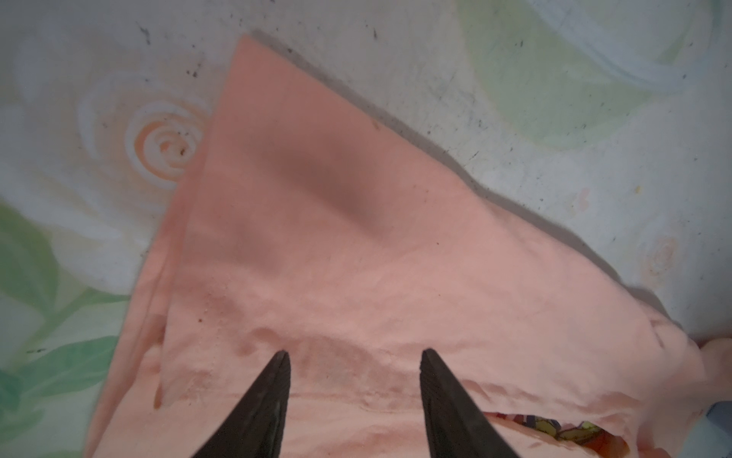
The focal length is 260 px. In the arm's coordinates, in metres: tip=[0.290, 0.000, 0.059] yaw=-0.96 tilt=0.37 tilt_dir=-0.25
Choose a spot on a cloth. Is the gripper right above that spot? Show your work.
Cloth: at (326, 249)
Spot straight below the gripper: (328, 301)
Gap right in the picture: about 0.000 m
Gap up in the picture: about 0.027 m
Picture right, in the arm's axes = (cos(yaw), sin(yaw)) = (cos(-0.96), sin(-0.96)) = (0.574, -0.819)
Picture up, in the arm's axes = (-sin(yaw), cos(yaw)) = (0.819, 0.574)
Move = gap right * picture right + gap up * picture up = 0.000 * (0.574, -0.819) + 0.027 * (0.819, 0.574) = (0.022, 0.015) m
Goal = tip + move = (0.290, 0.000) + (0.022, 0.015) = (0.312, 0.015) m
Length of the move = sqrt(0.022^2 + 0.015^2) = 0.027 m
Lined up (within 0.02 m)? 0.027 >= 0.02, so no
